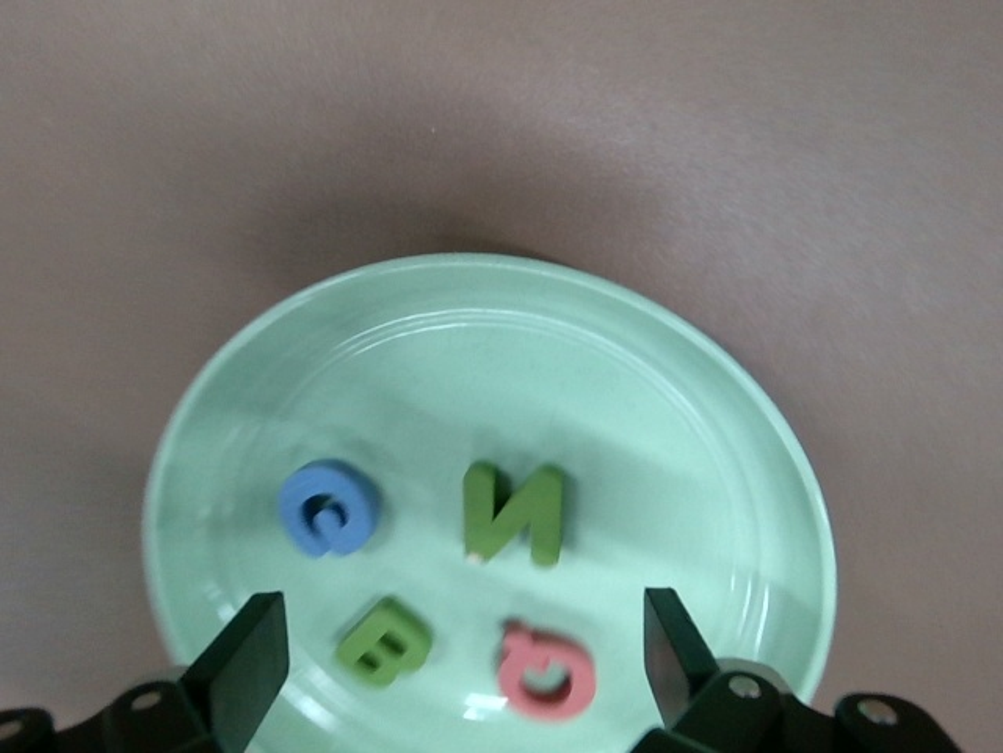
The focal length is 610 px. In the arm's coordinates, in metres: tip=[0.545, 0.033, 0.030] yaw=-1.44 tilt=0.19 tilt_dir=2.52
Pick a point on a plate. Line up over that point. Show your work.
Plate: at (470, 345)
Going straight down, the gripper lands at: (479, 552)
Offset right in the image: about -0.003 m
Offset up in the image: about 0.064 m
Image right, in the arm's axes = (cos(yaw), sin(yaw)) = (cos(-1.44), sin(-1.44)) = (0.130, -0.991)
Image up, in the arm's axes = (-sin(yaw), cos(yaw)) = (0.991, 0.130)
Move = offset right * image right + offset up * image up = -0.003 * (0.130, -0.991) + 0.064 * (0.991, 0.130) = (0.063, 0.011) m
Target = tip + move = (0.545, 0.033) + (0.063, 0.011) = (0.608, 0.044) m
Distance to move = sqrt(0.063^2 + 0.011^2) = 0.064 m
Lined up to begin with (within 0.02 m)? 0.064 >= 0.02, so no
